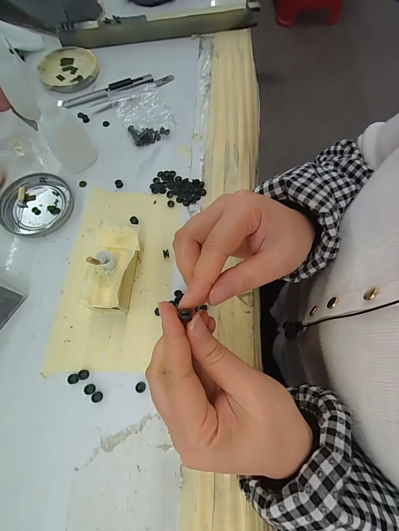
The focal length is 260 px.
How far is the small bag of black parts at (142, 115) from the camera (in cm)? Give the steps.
Edges: (109, 99), (173, 78)
Real span: about 8.8 cm
Span in the image = sqrt((173 - 109)^2 + (99 - 78)^2) = 67 px
Depth = focal length * real span / span in the image = 260 * 8.8 / 67 = 34.1 cm
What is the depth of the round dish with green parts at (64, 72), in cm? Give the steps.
Edges: (37, 69), (99, 69)
Real span: about 8.8 cm
Span in the image = 99 - 37 = 62 px
Depth = focal length * real span / span in the image = 260 * 8.8 / 62 = 36.9 cm
